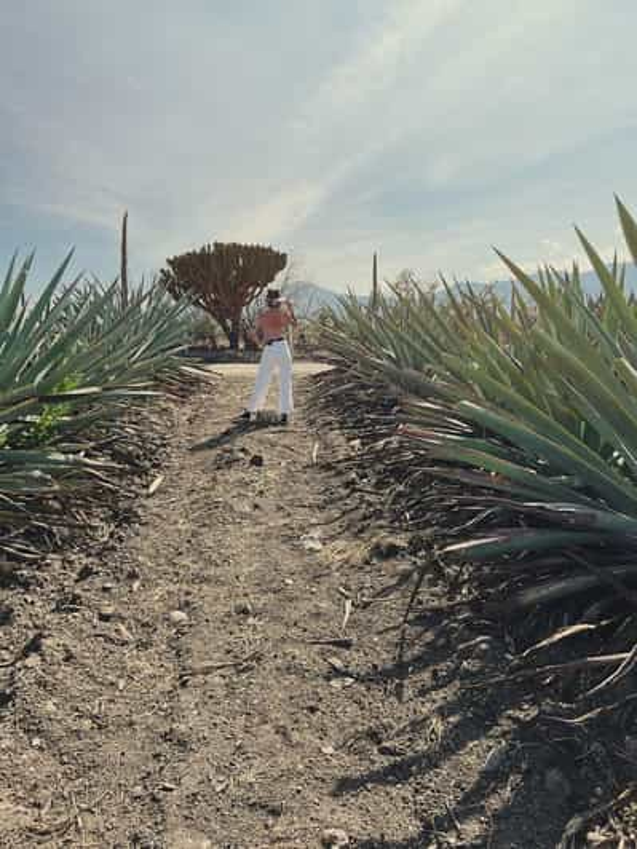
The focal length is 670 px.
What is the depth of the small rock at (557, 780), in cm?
149.6
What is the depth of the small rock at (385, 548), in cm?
269.5
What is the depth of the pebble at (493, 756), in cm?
158.6
